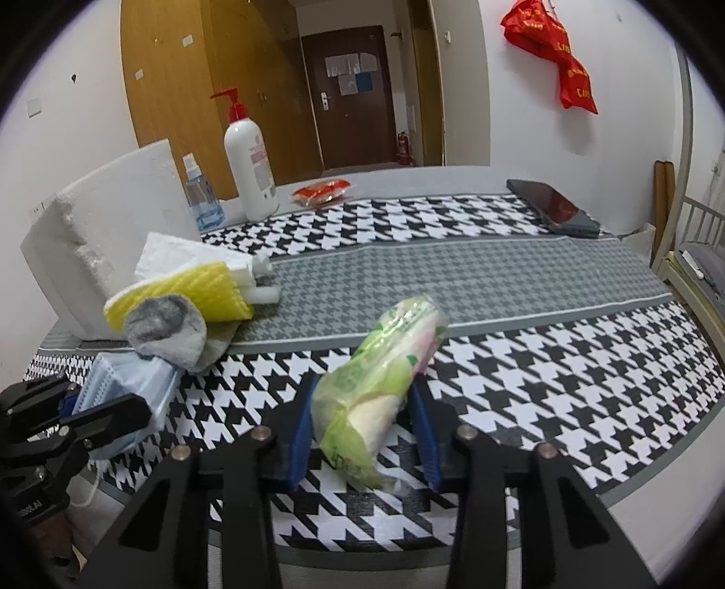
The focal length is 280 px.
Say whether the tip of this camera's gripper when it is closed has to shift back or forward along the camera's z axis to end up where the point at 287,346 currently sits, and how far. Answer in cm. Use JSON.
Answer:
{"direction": "forward", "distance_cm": 4.7}

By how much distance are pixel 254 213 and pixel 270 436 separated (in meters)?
0.34

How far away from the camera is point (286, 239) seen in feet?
0.97

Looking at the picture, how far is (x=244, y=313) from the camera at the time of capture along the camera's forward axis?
0.17 meters

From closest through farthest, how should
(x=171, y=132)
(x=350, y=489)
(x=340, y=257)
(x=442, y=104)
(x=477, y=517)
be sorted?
(x=477, y=517), (x=350, y=489), (x=340, y=257), (x=171, y=132), (x=442, y=104)

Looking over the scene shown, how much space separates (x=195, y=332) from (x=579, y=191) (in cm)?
172.0

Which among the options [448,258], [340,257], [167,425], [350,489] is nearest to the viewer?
[350,489]

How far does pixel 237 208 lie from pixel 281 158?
1.84 m

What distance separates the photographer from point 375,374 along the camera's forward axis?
0.327 ft

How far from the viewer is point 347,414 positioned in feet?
0.29

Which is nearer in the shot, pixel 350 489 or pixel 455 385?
pixel 350 489

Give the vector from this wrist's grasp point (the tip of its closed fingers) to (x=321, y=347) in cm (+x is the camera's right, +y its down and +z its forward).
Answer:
(-2.7, -1.2, 4.2)

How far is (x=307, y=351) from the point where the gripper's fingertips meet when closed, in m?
0.06

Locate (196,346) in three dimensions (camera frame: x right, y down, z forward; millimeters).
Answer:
(-91, 21, 132)

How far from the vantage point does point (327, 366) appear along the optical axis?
160mm

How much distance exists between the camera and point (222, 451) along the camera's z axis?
0.07 meters

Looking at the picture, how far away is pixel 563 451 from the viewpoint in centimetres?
9.6

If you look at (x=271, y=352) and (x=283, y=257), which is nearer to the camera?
(x=271, y=352)

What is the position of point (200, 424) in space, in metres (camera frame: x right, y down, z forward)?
(-0.098, 0.070, 0.136)

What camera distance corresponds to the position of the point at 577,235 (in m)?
0.23

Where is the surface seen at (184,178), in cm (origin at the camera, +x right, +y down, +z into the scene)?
(-99.8, -73.0, 119.4)

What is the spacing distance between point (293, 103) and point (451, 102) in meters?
1.67

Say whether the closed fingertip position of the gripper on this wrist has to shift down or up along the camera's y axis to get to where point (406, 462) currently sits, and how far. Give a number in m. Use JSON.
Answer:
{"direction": "down", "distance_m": 0.034}

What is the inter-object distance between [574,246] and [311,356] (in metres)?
0.27

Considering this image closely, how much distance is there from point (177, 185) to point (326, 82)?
363.1cm

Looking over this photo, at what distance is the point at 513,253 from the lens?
8.78 inches

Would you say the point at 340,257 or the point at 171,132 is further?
the point at 171,132
